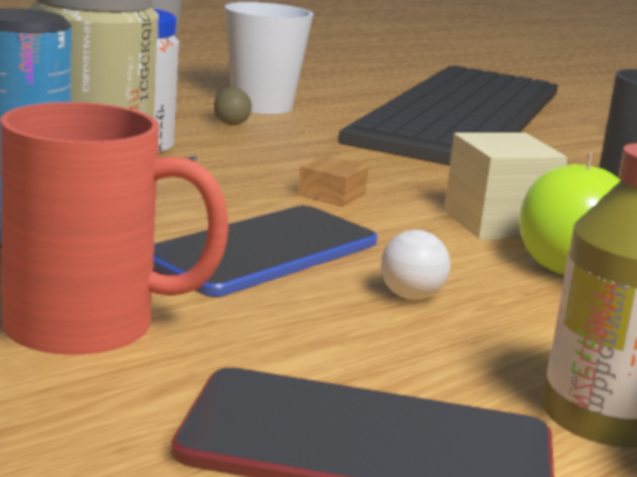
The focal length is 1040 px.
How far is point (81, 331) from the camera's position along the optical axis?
1.649 feet

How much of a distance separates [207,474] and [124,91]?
306mm

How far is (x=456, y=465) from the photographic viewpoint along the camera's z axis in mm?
429

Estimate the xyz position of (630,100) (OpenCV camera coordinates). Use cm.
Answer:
(22.0, -9.7, 72.3)

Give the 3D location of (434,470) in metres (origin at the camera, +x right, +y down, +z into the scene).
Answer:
(0.047, 0.094, 0.425)

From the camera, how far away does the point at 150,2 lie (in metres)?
0.66

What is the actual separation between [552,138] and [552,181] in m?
0.36

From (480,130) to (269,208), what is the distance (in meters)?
0.27

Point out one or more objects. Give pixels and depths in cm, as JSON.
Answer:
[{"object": "phone", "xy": [371, 446], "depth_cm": 43.8}, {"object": "keyboard", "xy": [447, 112], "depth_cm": 97.6}, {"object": "cup", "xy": [266, 53], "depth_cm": 94.0}, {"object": "block", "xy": [332, 180], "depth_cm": 73.9}]

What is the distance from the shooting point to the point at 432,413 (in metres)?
0.47

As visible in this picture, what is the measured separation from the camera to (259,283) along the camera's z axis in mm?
600

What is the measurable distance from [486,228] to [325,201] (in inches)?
4.69

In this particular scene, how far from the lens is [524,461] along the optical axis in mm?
437

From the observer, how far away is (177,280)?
0.53 meters

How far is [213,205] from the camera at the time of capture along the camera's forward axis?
509 millimetres
